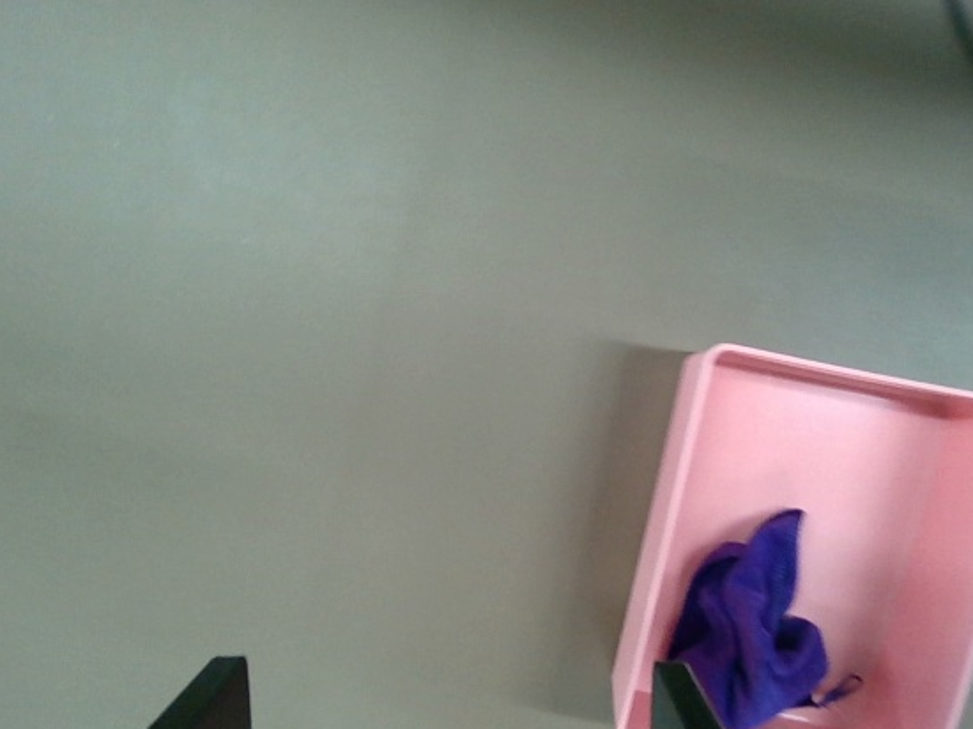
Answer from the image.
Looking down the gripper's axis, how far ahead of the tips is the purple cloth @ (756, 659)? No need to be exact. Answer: ~32 centimetres.
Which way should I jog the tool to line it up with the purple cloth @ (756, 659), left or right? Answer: Right.
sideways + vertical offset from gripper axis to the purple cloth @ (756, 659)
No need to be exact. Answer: Right: 20 centimetres / down: 15 centimetres.
